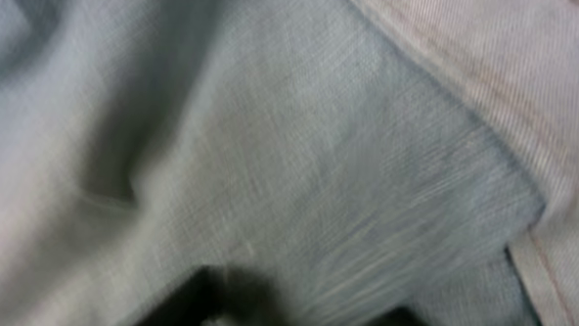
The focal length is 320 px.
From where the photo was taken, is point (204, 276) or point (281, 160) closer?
point (204, 276)

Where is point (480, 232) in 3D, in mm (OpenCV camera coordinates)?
(57, 21, 96)

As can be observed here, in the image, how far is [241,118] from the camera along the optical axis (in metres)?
0.125

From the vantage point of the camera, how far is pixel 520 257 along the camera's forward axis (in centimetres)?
9.3

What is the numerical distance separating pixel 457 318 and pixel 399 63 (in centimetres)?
8.2

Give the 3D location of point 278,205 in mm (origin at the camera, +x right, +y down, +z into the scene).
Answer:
(-4, 15, 114)

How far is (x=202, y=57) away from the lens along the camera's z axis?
13.5 cm

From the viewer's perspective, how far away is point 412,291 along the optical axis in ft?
0.320

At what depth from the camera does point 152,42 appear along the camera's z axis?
0.141m

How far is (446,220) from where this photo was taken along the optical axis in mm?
99

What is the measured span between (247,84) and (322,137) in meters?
0.038

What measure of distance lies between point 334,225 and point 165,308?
0.061 metres

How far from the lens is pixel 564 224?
9.0cm

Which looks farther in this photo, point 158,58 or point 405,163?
point 158,58

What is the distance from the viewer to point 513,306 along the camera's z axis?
91mm

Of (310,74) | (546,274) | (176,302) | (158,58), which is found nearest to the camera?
(176,302)

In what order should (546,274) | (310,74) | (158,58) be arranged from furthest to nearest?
1. (158,58)
2. (310,74)
3. (546,274)

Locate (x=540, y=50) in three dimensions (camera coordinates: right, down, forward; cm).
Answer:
(7.4, -3.3, 9.4)

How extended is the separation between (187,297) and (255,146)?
64 mm

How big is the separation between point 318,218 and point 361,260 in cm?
1.9

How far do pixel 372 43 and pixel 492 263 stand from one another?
80 millimetres

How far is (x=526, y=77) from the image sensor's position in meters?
0.095

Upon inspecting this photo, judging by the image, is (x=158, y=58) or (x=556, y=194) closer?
(x=556, y=194)
